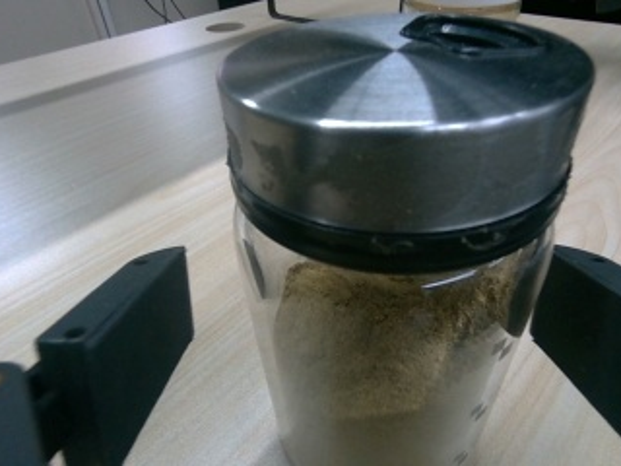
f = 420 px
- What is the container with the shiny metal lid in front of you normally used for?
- Storing and shaking out seasoning or spices.
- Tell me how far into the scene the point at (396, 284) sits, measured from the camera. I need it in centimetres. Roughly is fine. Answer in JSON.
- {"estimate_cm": 7}
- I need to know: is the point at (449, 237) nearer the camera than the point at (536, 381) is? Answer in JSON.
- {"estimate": true}
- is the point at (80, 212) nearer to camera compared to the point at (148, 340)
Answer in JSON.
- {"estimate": false}
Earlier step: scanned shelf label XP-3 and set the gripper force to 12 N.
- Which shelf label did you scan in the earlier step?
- The shelf label scanned earlier was XP-3.
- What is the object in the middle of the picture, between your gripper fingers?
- It is a clear shaker jar with a metal lid, holding a brownish powder.
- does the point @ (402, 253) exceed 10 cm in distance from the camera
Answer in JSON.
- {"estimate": false}
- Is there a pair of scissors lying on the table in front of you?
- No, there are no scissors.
